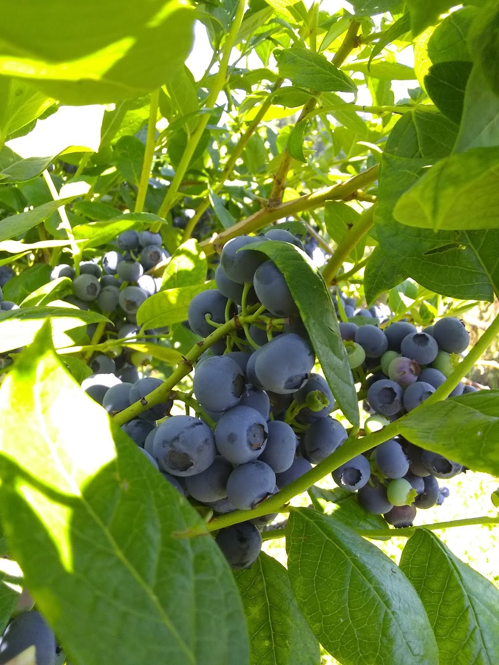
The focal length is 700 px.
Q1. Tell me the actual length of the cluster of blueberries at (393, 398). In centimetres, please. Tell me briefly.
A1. It comes to about 7.1 centimetres.

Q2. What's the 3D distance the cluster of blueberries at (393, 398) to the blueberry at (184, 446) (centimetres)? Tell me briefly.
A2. Roughly 8.7 centimetres in a straight line.

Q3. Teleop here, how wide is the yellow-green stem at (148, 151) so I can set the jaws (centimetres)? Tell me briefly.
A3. I'd estimate 0.4 centimetres.

